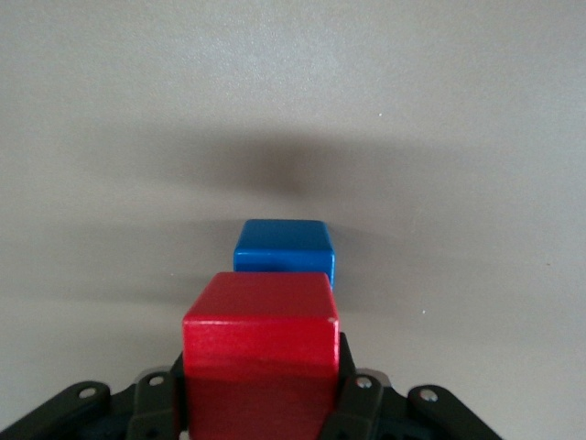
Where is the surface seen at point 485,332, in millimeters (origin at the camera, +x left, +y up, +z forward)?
(-132, -77, 243)

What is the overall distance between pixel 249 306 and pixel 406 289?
0.454 ft

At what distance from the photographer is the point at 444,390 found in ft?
0.355

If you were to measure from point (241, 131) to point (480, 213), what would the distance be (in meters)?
0.152

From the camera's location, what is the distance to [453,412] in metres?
0.100

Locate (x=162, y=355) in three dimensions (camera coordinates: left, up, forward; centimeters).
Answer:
(9.2, -9.2, 24.4)

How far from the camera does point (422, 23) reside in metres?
0.184

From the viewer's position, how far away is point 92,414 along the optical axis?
101 millimetres

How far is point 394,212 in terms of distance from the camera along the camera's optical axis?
0.215 m

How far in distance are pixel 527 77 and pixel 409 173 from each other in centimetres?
8.1

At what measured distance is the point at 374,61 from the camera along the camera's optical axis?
18.9 centimetres

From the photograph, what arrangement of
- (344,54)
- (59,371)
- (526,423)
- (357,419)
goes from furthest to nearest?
1. (526,423)
2. (59,371)
3. (344,54)
4. (357,419)

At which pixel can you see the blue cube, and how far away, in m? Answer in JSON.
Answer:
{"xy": [283, 253], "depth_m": 0.174}

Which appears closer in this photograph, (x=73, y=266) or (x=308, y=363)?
(x=308, y=363)

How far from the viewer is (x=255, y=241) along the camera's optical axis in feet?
0.603

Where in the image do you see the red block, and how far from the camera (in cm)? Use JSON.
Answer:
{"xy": [261, 352], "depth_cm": 11.9}

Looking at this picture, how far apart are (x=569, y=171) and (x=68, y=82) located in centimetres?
29.1

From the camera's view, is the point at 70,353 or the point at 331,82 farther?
the point at 70,353

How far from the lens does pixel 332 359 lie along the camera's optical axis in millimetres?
119
